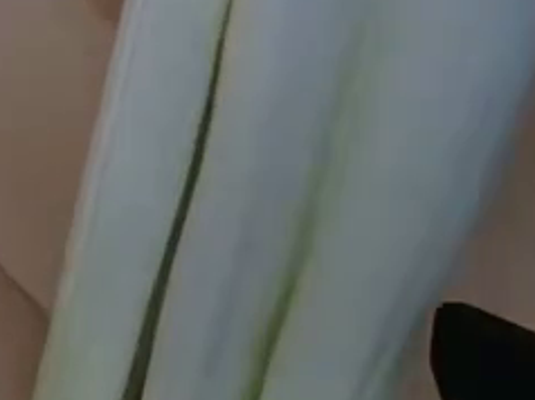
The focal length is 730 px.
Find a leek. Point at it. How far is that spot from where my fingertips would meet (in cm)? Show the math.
Where the fingertips would meet: pixel (227, 343), depth ≈ 11.0 cm
Leek: pixel (302, 210), depth ≈ 10.9 cm
Ahead = object depth − fingertip depth = 10.9 − 11.0 = -0.1 cm
Right of the fingertips ≈ 1.1 cm
Down from the fingertips ≈ -2.0 cm
Straight-line distance = √(ahead² + right² + down²) = √((-0.1)² + 1.1² + (-2.0)²) = 2.3 cm
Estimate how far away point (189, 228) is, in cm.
11.5
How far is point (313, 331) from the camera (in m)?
0.11
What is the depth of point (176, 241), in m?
0.12
